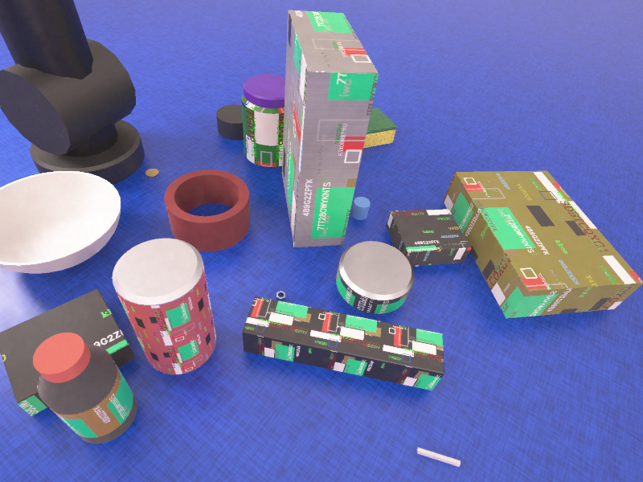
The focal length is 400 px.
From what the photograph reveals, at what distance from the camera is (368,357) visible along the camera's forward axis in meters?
0.36

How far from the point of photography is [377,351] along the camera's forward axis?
367 mm

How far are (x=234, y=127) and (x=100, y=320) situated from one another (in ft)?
1.20

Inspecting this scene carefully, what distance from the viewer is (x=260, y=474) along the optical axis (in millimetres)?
323

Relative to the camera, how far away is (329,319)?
385mm

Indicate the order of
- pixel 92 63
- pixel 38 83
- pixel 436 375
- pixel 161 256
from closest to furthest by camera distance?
pixel 161 256 → pixel 436 375 → pixel 38 83 → pixel 92 63

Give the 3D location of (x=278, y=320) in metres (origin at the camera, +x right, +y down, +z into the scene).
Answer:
(-0.041, 0.075, 0.379)

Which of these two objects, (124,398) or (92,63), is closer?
(124,398)

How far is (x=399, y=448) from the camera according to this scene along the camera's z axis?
347mm

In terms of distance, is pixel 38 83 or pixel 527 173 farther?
pixel 527 173

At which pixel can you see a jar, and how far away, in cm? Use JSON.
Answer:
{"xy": [264, 119], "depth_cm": 53.6}

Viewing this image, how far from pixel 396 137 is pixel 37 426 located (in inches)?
24.36

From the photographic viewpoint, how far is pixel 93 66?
1.567ft

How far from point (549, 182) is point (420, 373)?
35.9cm

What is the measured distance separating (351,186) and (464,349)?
0.21 meters

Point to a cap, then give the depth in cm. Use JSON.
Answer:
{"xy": [230, 122], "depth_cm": 62.1}

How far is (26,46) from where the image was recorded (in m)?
0.42

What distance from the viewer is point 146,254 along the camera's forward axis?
0.31 meters

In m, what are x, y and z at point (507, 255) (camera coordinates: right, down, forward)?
(0.209, 0.017, 0.448)

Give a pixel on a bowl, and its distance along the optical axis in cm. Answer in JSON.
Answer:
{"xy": [55, 220], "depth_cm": 47.9}
